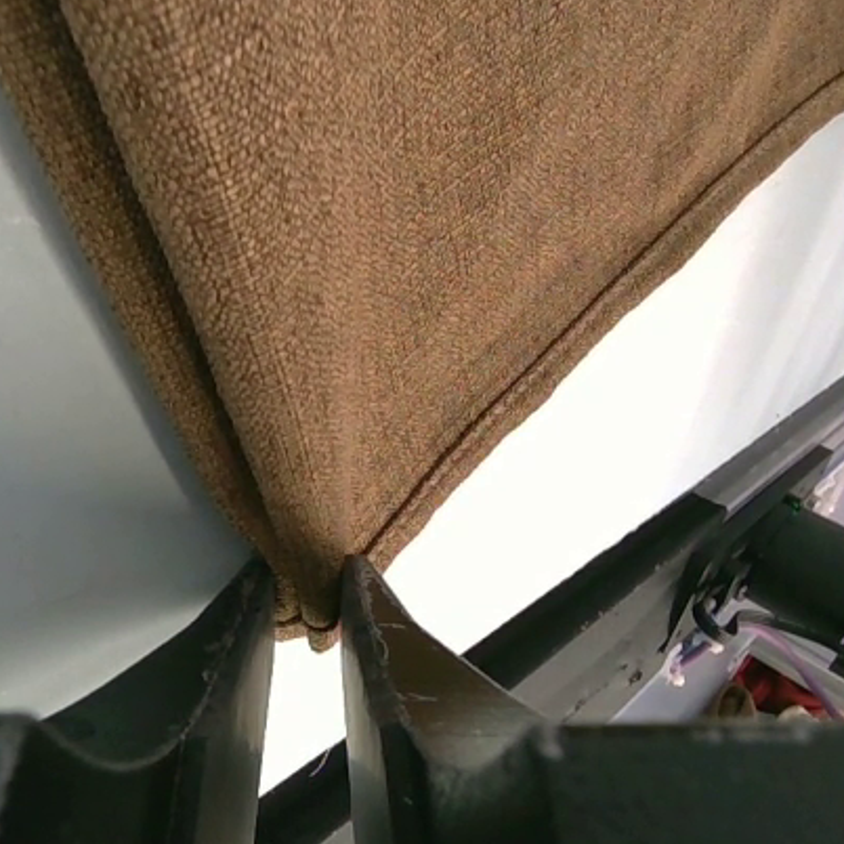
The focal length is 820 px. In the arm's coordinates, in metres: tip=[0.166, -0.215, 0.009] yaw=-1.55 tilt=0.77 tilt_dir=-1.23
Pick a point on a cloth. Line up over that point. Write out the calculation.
Cloth: at (469, 219)
Where the gripper would land: (297, 574)
Gap right in the image ~ 0.044 m
Gap up in the image ~ 0.053 m
Image right, in the arm's axes = (cos(yaw), sin(yaw)) = (cos(-1.55), sin(-1.55)) = (0.021, -1.000)
Image up, in the arm's axes = (-sin(yaw), cos(yaw)) = (1.000, 0.021)
Move = gap right * image right + gap up * image up = 0.044 * (0.021, -1.000) + 0.053 * (1.000, 0.021) = (0.054, -0.043) m
Target = tip + move = (0.166, -0.215) + (0.054, -0.043) = (0.220, -0.258) m
Distance to move = sqrt(0.054**2 + (-0.043)**2) = 0.069 m
Lined up before the move (within 0.02 m)? 0.069 >= 0.02, so no
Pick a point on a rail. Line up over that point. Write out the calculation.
Rail: at (721, 513)
Where the gripper would land: (297, 574)
Gap right in the image ~ 0.284 m
Gap up in the image ~ -0.157 m, ignoring height (the point only appears above the landing spot because of the viewpoint)
Image right, in the arm's axes = (cos(yaw), sin(yaw)) = (cos(-1.55), sin(-1.55)) = (0.021, -1.000)
Image up, in the arm's axes = (-sin(yaw), cos(yaw)) = (1.000, 0.021)
Move = gap right * image right + gap up * image up = 0.284 * (0.021, -1.000) + (-0.157) * (1.000, 0.021) = (-0.151, -0.287) m
Target = tip + move = (0.166, -0.215) + (-0.151, -0.287) = (0.015, -0.502) m
Distance to move = sqrt((-0.151)**2 + (-0.287)**2) = 0.324 m
Lined up before the move (within 0.02 m)? 0.324 >= 0.02, so no
